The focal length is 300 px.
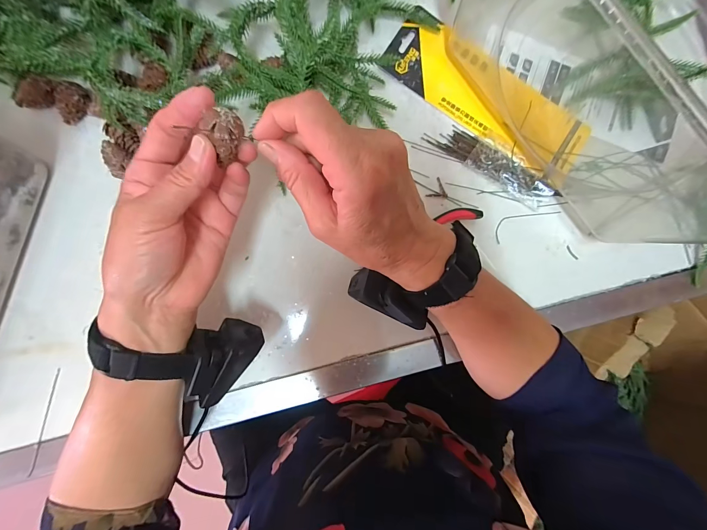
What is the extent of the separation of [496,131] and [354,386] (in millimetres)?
290

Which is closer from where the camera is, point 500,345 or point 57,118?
point 500,345

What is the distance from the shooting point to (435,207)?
0.305 m

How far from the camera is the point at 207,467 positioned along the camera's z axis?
57.6cm

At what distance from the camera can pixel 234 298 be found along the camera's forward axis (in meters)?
0.286

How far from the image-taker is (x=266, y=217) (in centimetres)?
28.9

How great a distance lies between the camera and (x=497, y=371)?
0.242 m

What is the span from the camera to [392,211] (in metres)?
0.168

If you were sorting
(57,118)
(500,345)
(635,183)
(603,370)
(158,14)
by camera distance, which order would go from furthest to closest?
(603,370) → (635,183) → (57,118) → (158,14) → (500,345)

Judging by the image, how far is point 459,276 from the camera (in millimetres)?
203

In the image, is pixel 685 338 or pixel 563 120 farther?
pixel 685 338

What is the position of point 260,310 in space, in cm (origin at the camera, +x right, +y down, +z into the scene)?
(-8.8, 4.3, 28.8)

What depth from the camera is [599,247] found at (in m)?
0.312

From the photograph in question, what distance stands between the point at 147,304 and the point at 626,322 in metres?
0.817

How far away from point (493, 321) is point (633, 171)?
249 mm

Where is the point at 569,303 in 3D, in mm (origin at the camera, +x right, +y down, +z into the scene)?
(218, 39, 307)

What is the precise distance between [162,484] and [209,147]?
0.866 feet

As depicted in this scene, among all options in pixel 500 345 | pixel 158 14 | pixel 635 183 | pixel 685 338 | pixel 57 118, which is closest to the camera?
pixel 500 345

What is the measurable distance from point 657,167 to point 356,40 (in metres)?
0.339

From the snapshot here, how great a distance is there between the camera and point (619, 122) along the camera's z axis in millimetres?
318

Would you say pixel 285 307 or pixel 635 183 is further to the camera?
pixel 635 183

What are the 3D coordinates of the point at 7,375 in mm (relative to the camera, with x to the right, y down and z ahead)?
(-305, 98, 269)

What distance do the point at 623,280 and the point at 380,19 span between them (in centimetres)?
36.4
